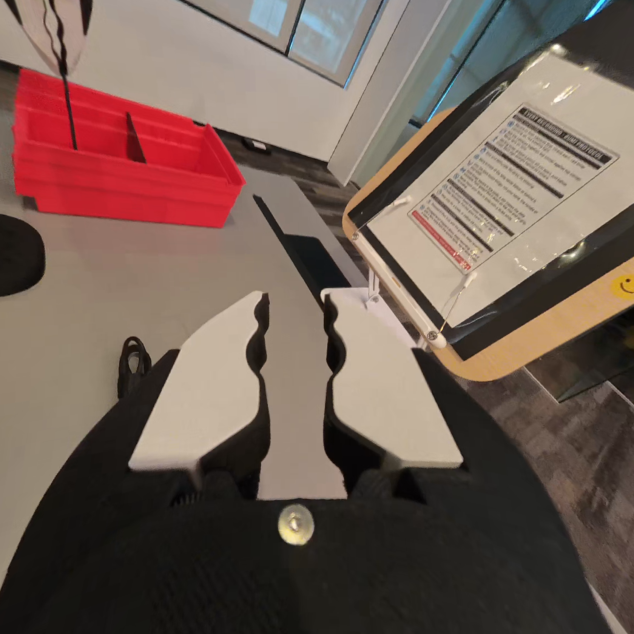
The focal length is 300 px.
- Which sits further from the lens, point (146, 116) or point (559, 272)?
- point (146, 116)
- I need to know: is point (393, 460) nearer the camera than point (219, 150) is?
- yes
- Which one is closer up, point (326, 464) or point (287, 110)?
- point (326, 464)
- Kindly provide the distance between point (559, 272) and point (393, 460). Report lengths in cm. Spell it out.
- thirty-seven centimetres
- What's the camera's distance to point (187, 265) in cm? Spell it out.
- forty-six centimetres
